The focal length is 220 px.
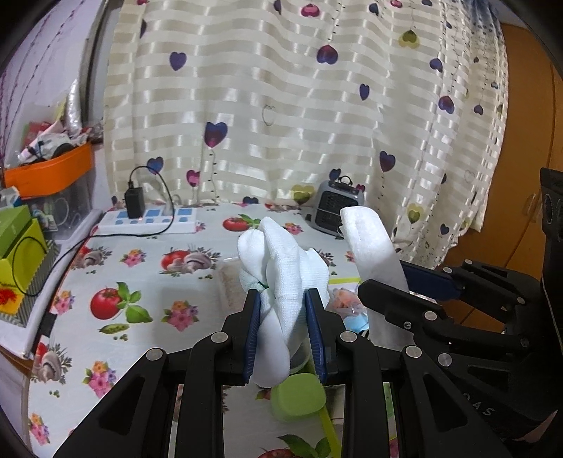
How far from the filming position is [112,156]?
16.37 inches

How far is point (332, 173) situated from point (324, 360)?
605 millimetres

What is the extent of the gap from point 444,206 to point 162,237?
1.027 meters

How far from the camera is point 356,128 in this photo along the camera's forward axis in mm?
536

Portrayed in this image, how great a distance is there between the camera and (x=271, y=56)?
1.200 feet

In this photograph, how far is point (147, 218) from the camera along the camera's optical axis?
1.428ft

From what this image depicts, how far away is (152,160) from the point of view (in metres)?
0.444

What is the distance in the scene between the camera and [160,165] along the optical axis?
0.464m

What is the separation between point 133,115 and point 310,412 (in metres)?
0.627

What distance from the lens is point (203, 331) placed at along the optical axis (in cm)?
27.6

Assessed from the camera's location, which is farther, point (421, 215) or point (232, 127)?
point (421, 215)

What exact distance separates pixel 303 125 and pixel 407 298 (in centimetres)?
52.9

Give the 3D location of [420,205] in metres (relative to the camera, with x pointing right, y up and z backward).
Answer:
(0.508, 0.124, -0.668)

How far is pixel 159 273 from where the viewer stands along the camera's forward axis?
1.129 ft

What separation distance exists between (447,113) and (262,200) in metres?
0.700

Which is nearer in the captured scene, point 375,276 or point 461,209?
point 375,276

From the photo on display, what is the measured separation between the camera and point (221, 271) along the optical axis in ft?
1.039

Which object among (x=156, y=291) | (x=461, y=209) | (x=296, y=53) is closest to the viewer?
(x=156, y=291)

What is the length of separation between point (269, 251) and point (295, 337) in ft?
0.160

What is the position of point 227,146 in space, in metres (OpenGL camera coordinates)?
(-0.128, 0.225, -0.477)

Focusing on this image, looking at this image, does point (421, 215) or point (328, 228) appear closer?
point (328, 228)

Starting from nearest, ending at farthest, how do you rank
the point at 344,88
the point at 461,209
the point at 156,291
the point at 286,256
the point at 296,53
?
1. the point at 286,256
2. the point at 156,291
3. the point at 296,53
4. the point at 344,88
5. the point at 461,209

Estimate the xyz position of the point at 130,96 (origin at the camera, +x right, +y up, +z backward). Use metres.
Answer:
(-0.357, 0.338, -0.334)
